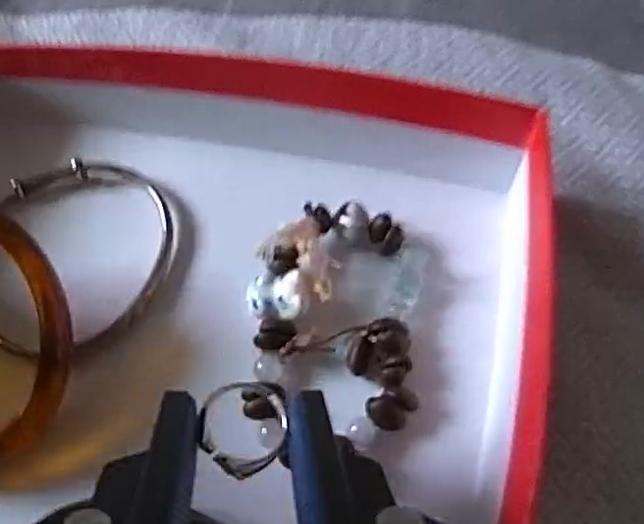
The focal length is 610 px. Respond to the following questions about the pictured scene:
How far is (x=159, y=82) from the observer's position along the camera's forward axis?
0.574 feet

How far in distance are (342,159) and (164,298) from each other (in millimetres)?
69

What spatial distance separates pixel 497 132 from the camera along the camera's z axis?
16.3 centimetres

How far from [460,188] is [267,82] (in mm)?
66

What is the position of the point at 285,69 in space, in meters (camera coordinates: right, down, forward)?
(-0.010, -0.054, 0.163)

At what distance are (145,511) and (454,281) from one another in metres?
0.111

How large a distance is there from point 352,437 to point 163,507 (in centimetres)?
7.0

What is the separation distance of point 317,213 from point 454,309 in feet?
0.152

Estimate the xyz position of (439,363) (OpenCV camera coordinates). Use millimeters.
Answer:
(31, 27, 156)

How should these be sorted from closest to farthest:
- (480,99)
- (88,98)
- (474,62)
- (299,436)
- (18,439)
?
(299,436), (18,439), (480,99), (88,98), (474,62)

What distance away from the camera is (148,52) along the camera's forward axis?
0.550ft

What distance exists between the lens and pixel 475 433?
0.147 meters

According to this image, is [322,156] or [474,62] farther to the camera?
[474,62]

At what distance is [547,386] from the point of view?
0.113 m

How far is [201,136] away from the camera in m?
0.190

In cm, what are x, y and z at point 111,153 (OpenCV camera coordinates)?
(-7.0, -3.6, 19.1)

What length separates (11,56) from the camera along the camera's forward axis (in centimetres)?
17.5

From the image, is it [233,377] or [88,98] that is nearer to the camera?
[233,377]

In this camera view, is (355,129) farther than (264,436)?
Yes

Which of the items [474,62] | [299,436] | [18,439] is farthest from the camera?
[474,62]

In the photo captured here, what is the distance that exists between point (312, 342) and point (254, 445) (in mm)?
31

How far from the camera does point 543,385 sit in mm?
114

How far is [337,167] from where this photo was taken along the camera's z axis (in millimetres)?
186
